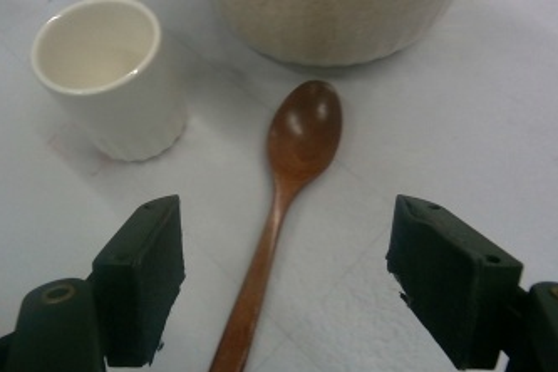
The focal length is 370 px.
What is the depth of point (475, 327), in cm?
7.0
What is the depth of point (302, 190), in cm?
21.1
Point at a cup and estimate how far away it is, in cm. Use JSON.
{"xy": [103, 69], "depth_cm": 21.6}
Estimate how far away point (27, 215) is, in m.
0.216
